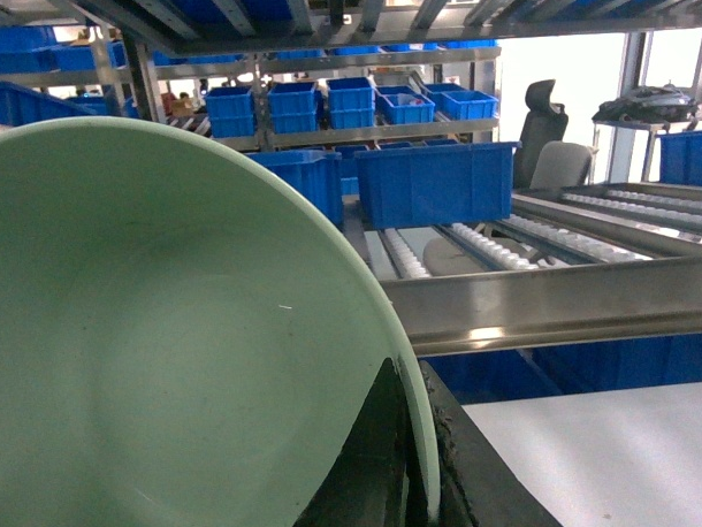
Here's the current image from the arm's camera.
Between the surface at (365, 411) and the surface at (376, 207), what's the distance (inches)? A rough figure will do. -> 38 inches
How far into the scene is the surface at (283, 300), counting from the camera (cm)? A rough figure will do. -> 12 centimetres
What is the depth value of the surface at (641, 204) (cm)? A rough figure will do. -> 130 centimetres
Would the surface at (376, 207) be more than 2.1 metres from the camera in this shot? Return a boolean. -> false
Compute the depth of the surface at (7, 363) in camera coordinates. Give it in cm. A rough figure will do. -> 12 centimetres
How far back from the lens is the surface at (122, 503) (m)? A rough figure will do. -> 0.13 metres
